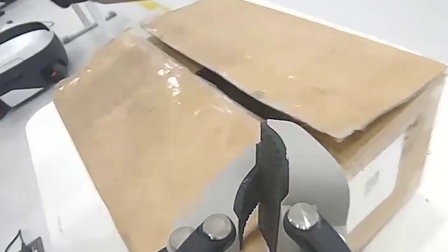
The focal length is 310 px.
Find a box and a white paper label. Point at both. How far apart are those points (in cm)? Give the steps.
Box: at (157, 116), depth ≈ 25.2 cm
White paper label: at (370, 186), depth ≈ 23.1 cm
Difference across the image ≈ 17.7 cm
Depth difference = 25.2 - 23.1 = 2.1 cm
Total distance = √(difference across the image² + depth difference²) = √(17.7² + 2.1²) = 17.8 cm
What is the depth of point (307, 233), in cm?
8.3
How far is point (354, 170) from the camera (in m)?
0.196
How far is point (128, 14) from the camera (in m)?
2.437
